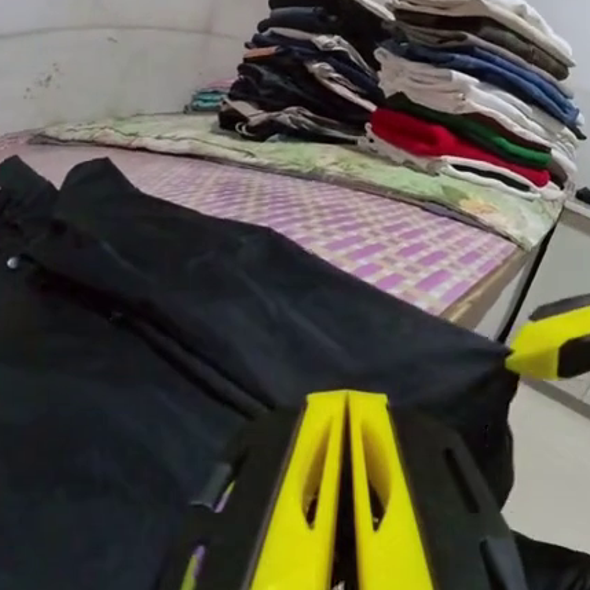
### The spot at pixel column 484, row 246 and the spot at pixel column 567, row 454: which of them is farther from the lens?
the spot at pixel column 567, row 454

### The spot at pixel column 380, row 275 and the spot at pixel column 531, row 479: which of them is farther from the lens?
the spot at pixel column 531, row 479

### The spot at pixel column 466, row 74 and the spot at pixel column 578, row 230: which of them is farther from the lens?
the spot at pixel column 578, row 230

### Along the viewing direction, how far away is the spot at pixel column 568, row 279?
1.193 m

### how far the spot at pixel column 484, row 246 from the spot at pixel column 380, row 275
0.226 m

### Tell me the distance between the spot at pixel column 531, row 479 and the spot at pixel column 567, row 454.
0.227 m

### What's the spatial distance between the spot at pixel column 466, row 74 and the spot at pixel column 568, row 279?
0.978 m

